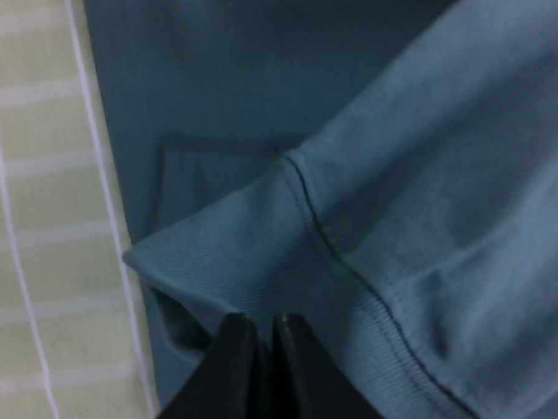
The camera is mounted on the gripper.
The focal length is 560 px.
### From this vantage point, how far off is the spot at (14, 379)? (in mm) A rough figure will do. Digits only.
272

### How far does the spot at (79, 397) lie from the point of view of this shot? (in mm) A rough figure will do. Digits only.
272

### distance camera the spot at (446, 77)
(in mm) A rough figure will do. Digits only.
206

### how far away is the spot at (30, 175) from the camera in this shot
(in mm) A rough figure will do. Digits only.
272

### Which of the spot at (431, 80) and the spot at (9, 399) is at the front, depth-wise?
spot at (431, 80)

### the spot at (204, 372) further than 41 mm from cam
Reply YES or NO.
YES

